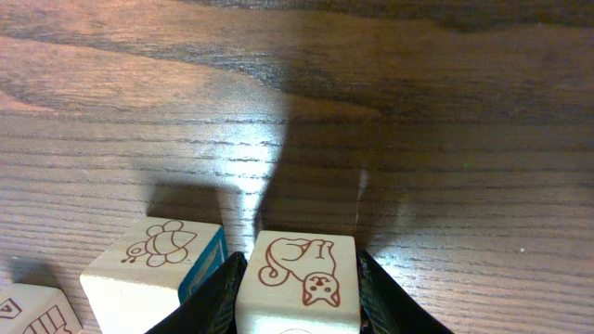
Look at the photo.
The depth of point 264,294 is 0.073 metres.
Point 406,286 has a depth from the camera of 0.100 metres.
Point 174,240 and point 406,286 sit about 0.077 metres from each other.
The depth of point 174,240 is 0.095 metres.
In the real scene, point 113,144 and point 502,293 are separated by 0.134 metres, point to point.
